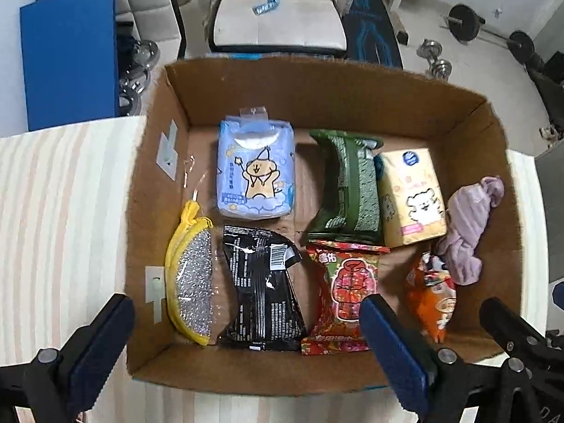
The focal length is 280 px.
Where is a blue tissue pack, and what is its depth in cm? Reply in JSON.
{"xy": [255, 181], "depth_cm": 25.7}
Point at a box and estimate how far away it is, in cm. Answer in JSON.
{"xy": [410, 110], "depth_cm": 25.0}
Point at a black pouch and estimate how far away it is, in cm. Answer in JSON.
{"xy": [267, 322], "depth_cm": 23.6}
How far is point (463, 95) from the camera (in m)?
0.206
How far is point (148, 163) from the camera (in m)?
0.211
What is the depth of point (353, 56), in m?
1.046
